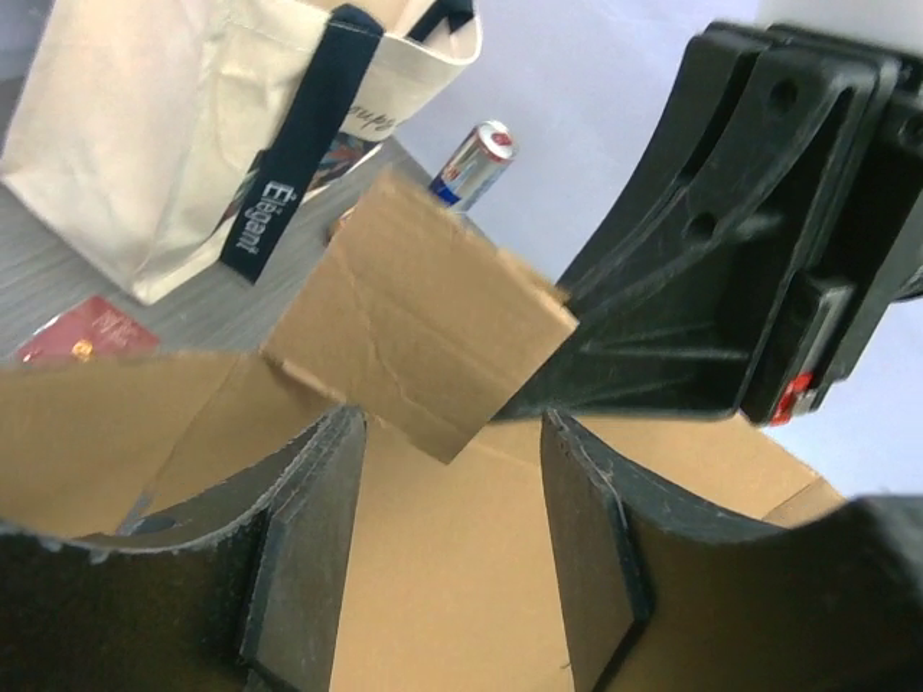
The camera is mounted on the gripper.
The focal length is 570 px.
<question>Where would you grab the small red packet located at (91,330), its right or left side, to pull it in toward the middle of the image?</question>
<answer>right</answer>
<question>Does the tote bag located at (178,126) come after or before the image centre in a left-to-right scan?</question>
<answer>before</answer>
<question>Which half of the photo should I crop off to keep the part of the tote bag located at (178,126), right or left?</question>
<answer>right</answer>
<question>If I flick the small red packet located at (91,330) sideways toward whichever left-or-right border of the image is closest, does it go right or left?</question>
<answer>left</answer>
